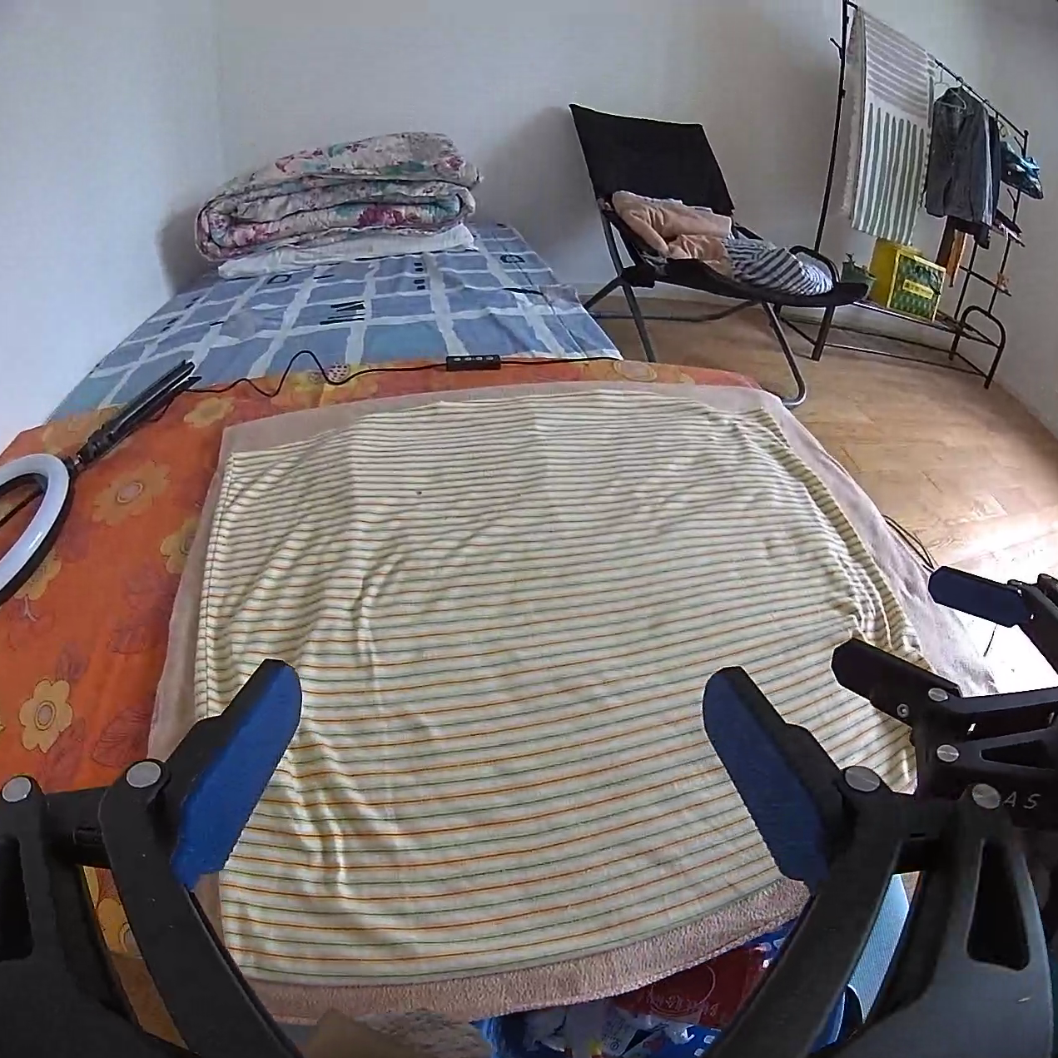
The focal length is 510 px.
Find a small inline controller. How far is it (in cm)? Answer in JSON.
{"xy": [473, 363], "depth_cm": 61.3}
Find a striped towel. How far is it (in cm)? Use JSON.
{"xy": [513, 600], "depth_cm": 34.5}
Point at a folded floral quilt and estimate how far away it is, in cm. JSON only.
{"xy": [338, 196], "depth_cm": 103.2}
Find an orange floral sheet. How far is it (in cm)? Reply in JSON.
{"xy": [80, 650], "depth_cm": 30.2}
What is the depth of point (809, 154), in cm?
138.8
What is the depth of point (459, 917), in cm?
19.9
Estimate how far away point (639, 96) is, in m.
1.294
